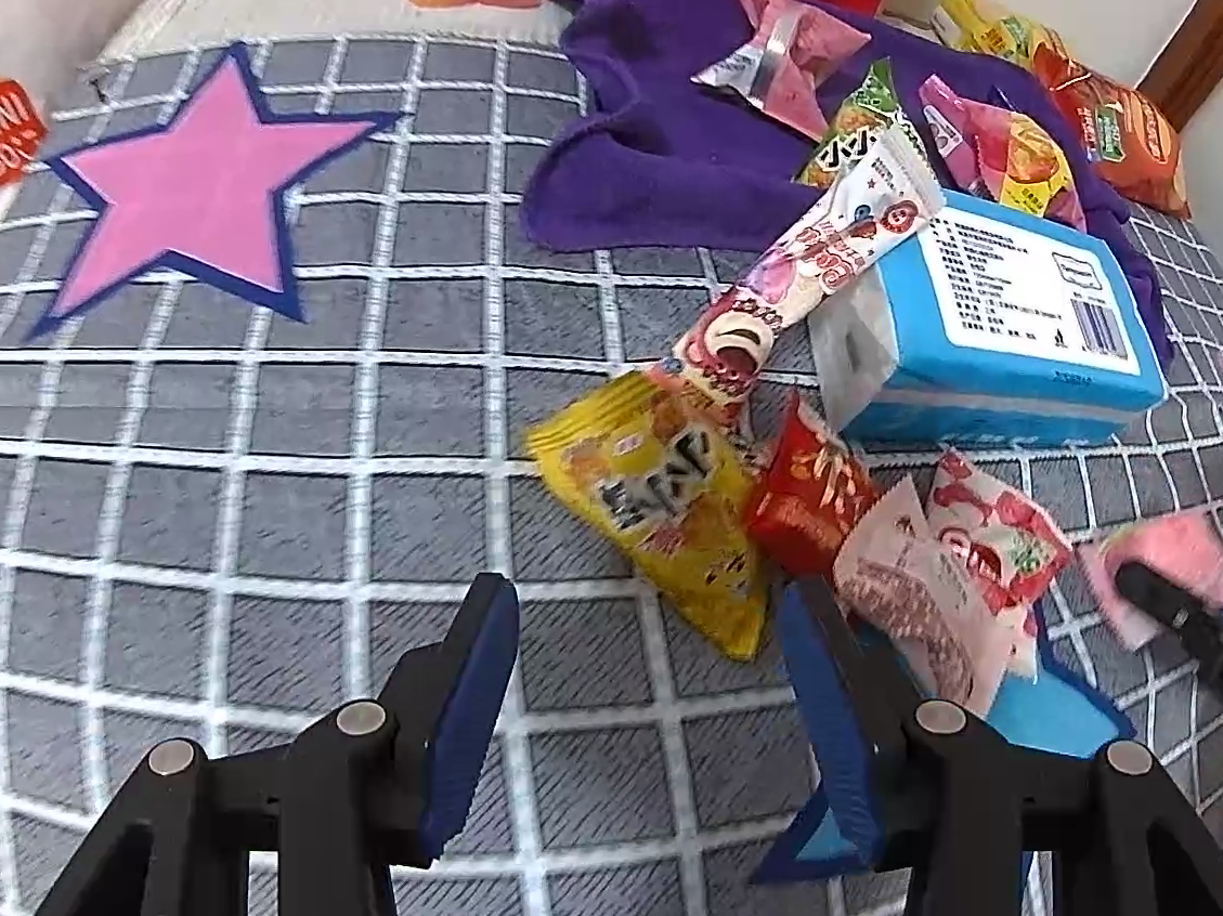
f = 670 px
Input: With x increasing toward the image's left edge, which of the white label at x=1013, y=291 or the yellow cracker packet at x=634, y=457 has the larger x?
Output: the yellow cracker packet
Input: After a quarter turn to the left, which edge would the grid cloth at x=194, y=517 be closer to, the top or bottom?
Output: bottom
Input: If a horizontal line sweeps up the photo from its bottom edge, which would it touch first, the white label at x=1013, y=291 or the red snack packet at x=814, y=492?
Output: the red snack packet
